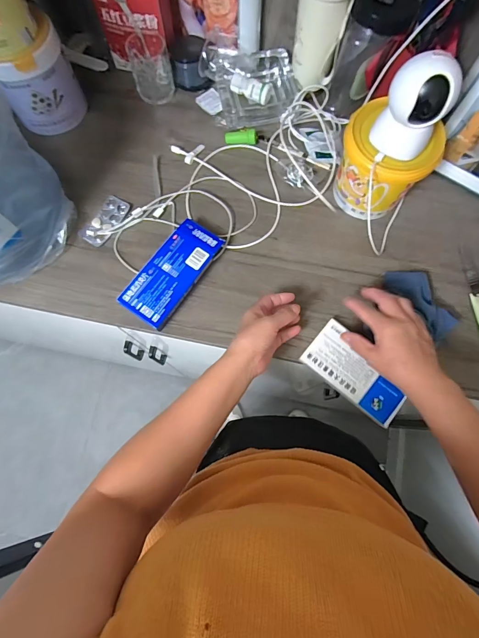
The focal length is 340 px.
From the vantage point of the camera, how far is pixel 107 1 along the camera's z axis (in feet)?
1.813

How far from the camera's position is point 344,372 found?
49.2 cm

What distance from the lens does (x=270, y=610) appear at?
19.1 centimetres

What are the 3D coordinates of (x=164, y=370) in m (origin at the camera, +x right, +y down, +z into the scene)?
(-0.280, 0.191, 1.270)

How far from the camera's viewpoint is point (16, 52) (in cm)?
49.1

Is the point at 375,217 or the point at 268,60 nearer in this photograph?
the point at 375,217

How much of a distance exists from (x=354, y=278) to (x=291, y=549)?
407 millimetres

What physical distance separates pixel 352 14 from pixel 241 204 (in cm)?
31.1

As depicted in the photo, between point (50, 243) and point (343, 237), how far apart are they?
18.55 inches

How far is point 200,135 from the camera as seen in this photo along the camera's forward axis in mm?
626

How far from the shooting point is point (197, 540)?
24.0cm

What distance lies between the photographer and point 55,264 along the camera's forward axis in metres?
0.560

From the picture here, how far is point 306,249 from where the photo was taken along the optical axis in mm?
560

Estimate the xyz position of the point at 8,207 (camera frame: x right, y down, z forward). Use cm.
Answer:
(-30.6, -14.8, 45.2)

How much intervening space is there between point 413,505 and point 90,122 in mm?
1462

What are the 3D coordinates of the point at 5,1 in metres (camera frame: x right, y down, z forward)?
(-0.313, -0.425, 0.455)

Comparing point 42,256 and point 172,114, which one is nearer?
point 42,256

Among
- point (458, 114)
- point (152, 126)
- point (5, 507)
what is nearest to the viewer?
point (458, 114)

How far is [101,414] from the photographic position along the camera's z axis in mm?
1376

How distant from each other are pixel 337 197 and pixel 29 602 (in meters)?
0.610

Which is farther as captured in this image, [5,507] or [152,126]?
[5,507]

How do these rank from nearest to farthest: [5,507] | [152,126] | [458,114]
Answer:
[458,114] < [152,126] < [5,507]

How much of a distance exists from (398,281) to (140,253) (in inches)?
16.46
